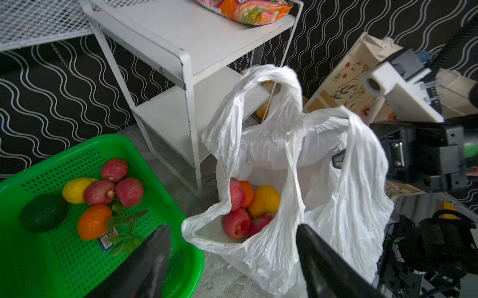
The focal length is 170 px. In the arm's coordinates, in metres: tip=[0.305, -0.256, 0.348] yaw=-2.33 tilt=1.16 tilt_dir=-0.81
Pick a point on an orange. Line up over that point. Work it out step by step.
Orange: at (92, 228)
Going straight down, the gripper lands at: (216, 275)
Error right in the image ≈ -0.245 m
Error up in the image ≈ 0.067 m
Image right, in the arm's axes = (cos(yaw), sin(yaw)) = (cos(-2.33), sin(-2.33)) = (-0.688, -0.725)
Image up, in the arm's axes = (-sin(yaw), cos(yaw)) = (0.725, -0.688)
Move = error right × image right + error up × image up = -0.245 × (-0.688, -0.725) + 0.067 × (0.725, -0.688) = (0.217, 0.132) m
Target = tip + move = (0.305, -0.256) + (0.217, 0.132) = (0.522, -0.124) m
Distance to move = √(0.217² + 0.132²) = 0.254 m
Lined up before moving (within 0.02 m)? 0.254 ≥ 0.02, so no
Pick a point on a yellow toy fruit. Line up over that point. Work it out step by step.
Yellow toy fruit: at (73, 188)
Going straight down, the gripper lands at: (216, 275)
Error right in the image ≈ -0.318 m
Error up in the image ≈ 0.138 m
Image right, in the arm's axes = (cos(yaw), sin(yaw)) = (cos(-2.33), sin(-2.33)) = (-0.688, -0.725)
Image up, in the arm's axes = (-sin(yaw), cos(yaw)) = (0.725, -0.688)
Move = error right × image right + error up × image up = -0.318 × (-0.688, -0.725) + 0.138 × (0.725, -0.688) = (0.319, 0.136) m
Target = tip + move = (0.305, -0.256) + (0.319, 0.136) = (0.624, -0.120) m
Distance to move = √(0.319² + 0.136²) = 0.347 m
Lined up before moving (within 0.02 m)? 0.347 ≥ 0.02, so no
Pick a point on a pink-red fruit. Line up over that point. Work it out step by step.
Pink-red fruit: at (115, 169)
Going straight down, the gripper lands at: (216, 275)
Error right in the image ≈ -0.255 m
Error up in the image ≈ 0.191 m
Image right, in the arm's axes = (cos(yaw), sin(yaw)) = (cos(-2.33), sin(-2.33)) = (-0.688, -0.725)
Image up, in the arm's axes = (-sin(yaw), cos(yaw)) = (0.725, -0.688)
Move = error right × image right + error up × image up = -0.255 × (-0.688, -0.725) + 0.191 × (0.725, -0.688) = (0.314, 0.053) m
Target = tip + move = (0.305, -0.256) + (0.314, 0.053) = (0.619, -0.203) m
Distance to move = √(0.314² + 0.053²) = 0.318 m
Lined up before moving (within 0.02 m)? 0.318 ≥ 0.02, so no
